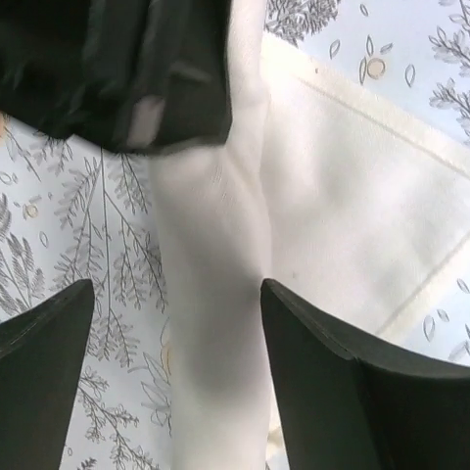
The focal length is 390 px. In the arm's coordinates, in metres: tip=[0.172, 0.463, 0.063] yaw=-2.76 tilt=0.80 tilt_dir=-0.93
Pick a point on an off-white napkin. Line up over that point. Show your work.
Off-white napkin: pixel (332, 195)
Where the gripper would land: (187, 278)
Offset right in the picture ≈ 0.061 m
Offset up in the picture ≈ 0.036 m
Picture right, in the arm's axes = (cos(yaw), sin(yaw)) = (cos(-2.76), sin(-2.76)) = (-0.928, -0.372)
Picture up, in the arm's axes = (-sin(yaw), cos(yaw)) = (0.372, -0.928)
Move = offset right × picture right + offset up × picture up = 0.061 × (-0.928, -0.372) + 0.036 × (0.372, -0.928) = (-0.043, -0.056) m
New position = tip + move = (0.172, 0.463) + (-0.043, -0.056) = (0.129, 0.407) m
Distance to move = √((-0.043)² + (-0.056)²) = 0.071 m
Lined up before the move (within 0.02 m)? 0.071 ≥ 0.02, so no
